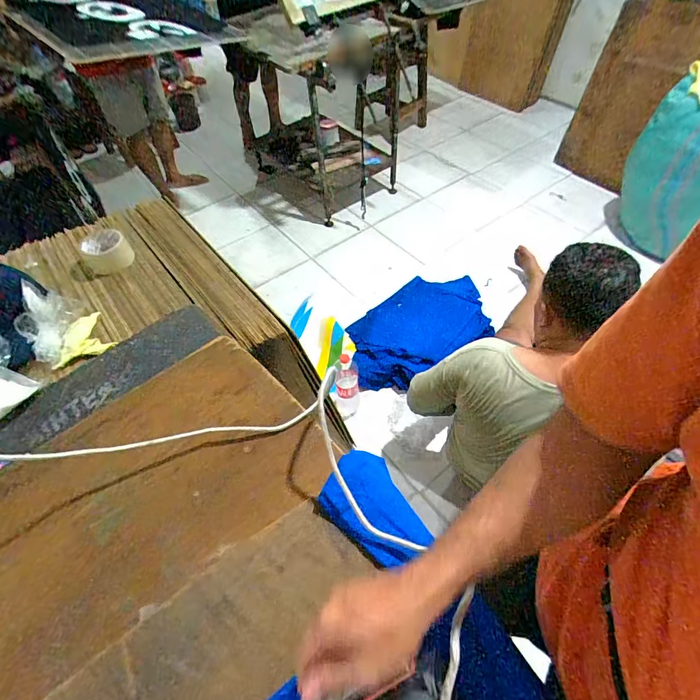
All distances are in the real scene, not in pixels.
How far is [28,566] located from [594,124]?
9.239 ft

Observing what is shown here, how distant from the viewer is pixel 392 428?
4.708ft

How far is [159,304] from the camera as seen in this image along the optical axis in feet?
2.517

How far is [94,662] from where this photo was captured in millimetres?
440

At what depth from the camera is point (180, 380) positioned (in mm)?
632

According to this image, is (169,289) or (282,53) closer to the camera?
(169,289)

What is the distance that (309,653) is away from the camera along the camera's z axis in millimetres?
338

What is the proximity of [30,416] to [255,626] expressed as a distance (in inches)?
18.58

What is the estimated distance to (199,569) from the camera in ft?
1.604

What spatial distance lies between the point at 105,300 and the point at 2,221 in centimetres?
121.4

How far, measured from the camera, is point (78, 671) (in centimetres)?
43.5

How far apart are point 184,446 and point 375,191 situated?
199.0cm

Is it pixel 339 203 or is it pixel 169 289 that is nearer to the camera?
pixel 169 289

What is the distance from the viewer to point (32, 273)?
822 millimetres

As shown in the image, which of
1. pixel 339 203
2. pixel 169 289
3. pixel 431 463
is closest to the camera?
pixel 169 289

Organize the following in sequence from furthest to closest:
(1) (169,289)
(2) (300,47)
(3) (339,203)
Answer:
(3) (339,203), (2) (300,47), (1) (169,289)

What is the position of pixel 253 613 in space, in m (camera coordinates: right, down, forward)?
(-0.110, 0.303, 0.450)

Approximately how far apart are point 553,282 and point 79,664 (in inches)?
38.03

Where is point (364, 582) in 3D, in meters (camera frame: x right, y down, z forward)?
(0.013, 0.214, 0.360)

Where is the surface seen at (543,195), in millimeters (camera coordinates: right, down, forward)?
(1100, -877, 2231)

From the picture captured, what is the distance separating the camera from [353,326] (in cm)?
170.3

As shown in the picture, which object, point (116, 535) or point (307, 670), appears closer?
point (307, 670)
